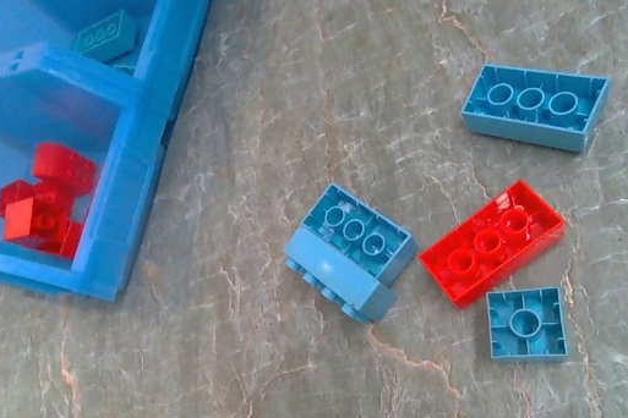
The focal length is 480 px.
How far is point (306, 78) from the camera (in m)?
0.359
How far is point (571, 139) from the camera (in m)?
0.241
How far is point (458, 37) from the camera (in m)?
0.306
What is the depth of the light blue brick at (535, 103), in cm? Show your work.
True size ≈ 6.5 cm
Edges: (471, 91), (598, 116)
Size in the image = √((598 - 471)² + (116 - 91)²) = 129 px
Distance = focal length × true size / size in the image = 480 × 6.5 / 129 = 24.2 cm
